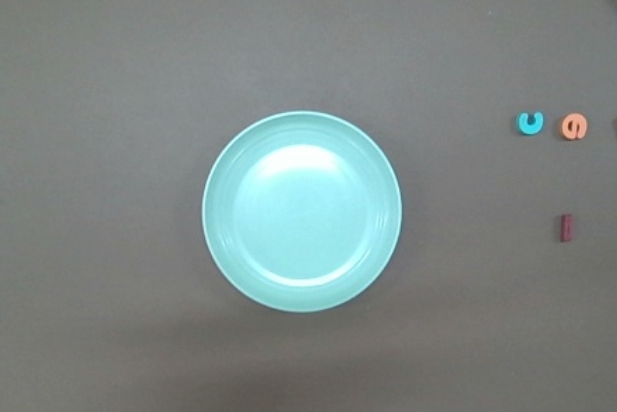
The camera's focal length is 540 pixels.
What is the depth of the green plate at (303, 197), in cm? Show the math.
Real size ≈ 19.7 cm
Edge pixels: (302, 112), (302, 310)
Size in the image = 310 - 112 = 198 px
Depth = focal length · real size / size in the image = 540 · 19.7 / 198 = 53.7 cm
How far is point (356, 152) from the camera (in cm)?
53.5
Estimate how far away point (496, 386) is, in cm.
59.5
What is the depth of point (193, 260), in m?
0.566
